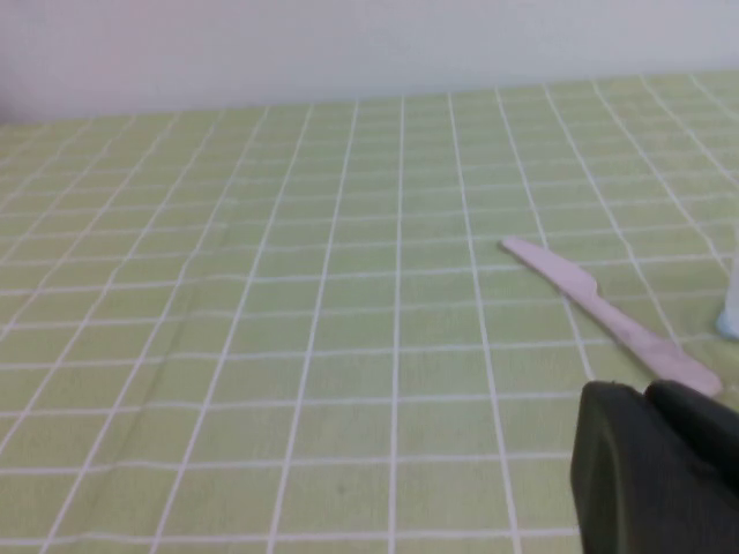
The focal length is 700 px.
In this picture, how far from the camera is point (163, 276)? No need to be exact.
Approximately 49 cm
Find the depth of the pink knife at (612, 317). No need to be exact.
Approximately 39 cm
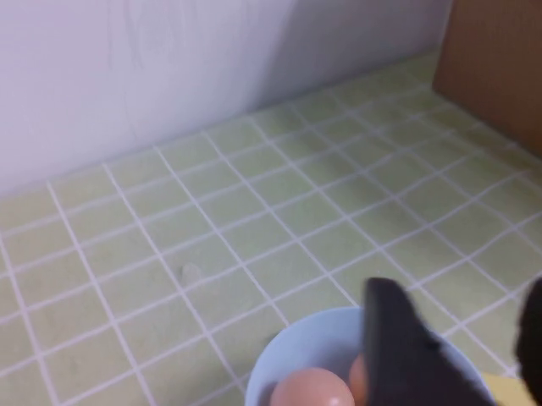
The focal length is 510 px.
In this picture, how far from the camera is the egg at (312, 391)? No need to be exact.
Approximately 26 cm
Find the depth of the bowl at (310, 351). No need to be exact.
Approximately 29 cm
